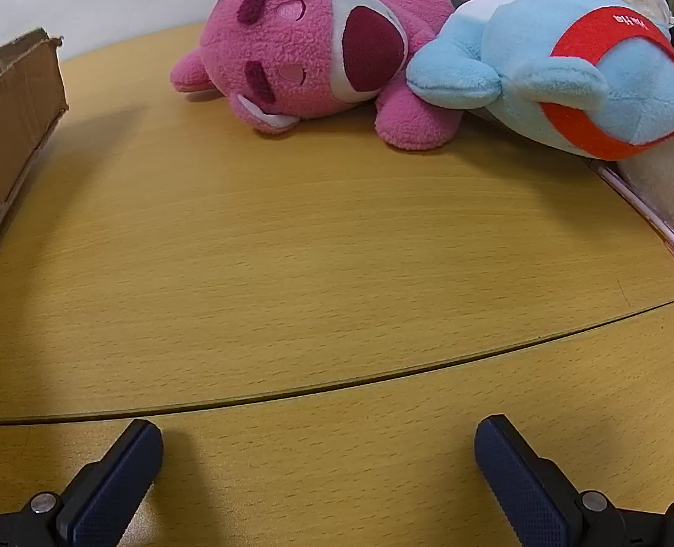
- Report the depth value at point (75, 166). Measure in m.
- roughly 0.211 m
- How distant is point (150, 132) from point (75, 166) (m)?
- roughly 0.059 m
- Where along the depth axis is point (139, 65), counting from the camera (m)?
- roughly 0.381 m
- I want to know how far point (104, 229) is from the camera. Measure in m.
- roughly 0.164 m
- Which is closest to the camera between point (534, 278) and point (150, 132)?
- point (534, 278)
